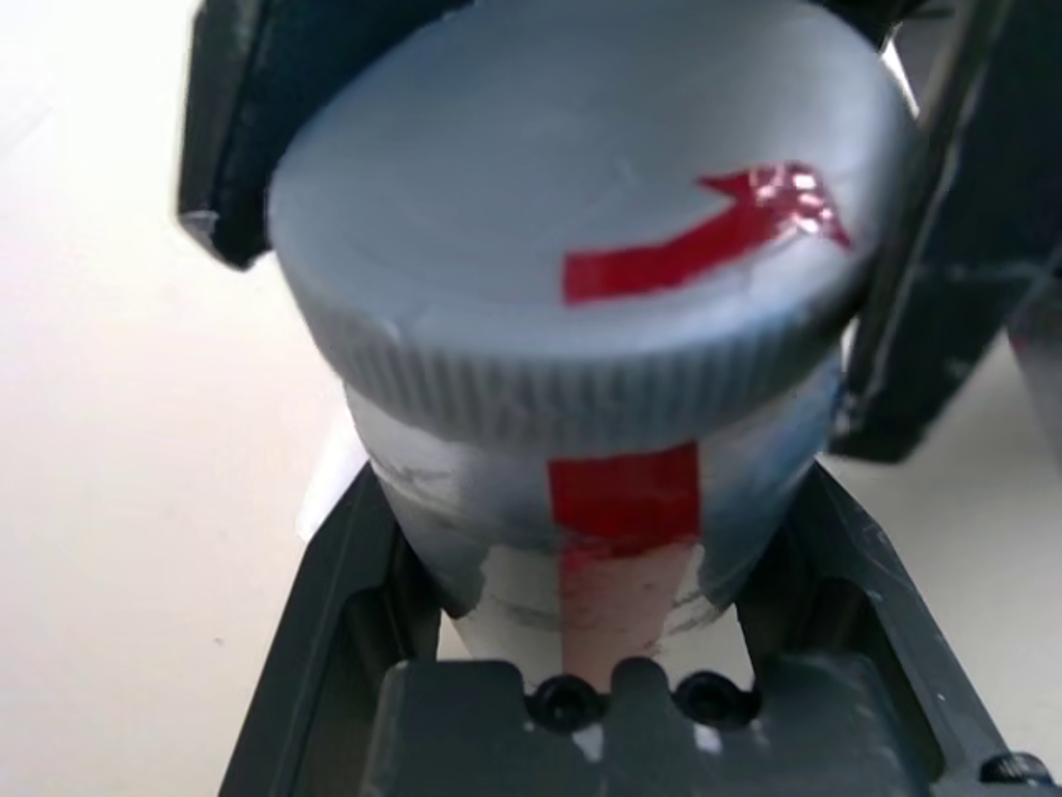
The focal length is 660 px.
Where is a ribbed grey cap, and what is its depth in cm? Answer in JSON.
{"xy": [581, 224], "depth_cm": 5.4}
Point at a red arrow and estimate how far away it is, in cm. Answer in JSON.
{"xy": [784, 198], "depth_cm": 5.4}
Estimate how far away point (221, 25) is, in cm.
6.8
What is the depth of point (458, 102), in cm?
6.5
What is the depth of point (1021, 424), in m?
0.28
